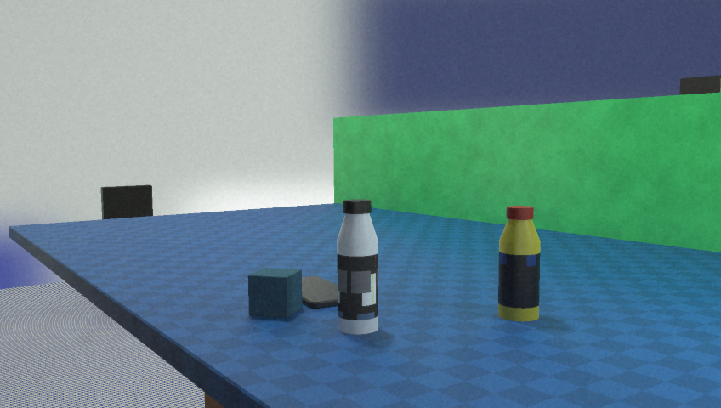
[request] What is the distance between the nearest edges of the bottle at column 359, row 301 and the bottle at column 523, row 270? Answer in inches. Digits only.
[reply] 5.7
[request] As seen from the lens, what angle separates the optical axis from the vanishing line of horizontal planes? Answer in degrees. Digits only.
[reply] 5
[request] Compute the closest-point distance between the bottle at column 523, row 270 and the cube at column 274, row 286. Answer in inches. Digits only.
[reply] 9.2
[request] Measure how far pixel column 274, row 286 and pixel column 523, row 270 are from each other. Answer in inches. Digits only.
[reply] 11.1
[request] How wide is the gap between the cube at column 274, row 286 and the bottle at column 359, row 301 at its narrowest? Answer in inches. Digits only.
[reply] 2.8
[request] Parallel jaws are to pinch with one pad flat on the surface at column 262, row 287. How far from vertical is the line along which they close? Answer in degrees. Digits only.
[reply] 90
